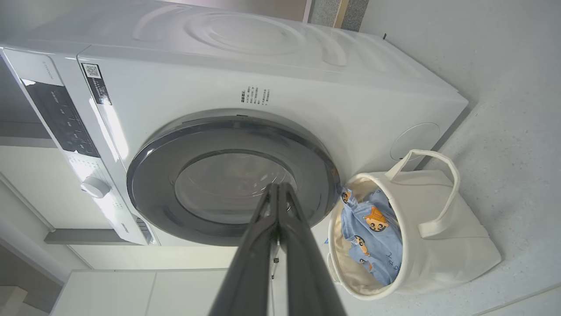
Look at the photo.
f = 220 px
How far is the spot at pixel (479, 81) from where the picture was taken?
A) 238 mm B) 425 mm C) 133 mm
B

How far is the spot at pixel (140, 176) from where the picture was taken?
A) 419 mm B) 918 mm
A

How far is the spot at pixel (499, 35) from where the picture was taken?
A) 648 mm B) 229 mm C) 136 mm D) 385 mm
D

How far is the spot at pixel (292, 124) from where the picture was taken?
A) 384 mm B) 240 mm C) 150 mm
A

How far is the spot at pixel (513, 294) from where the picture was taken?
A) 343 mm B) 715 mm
A

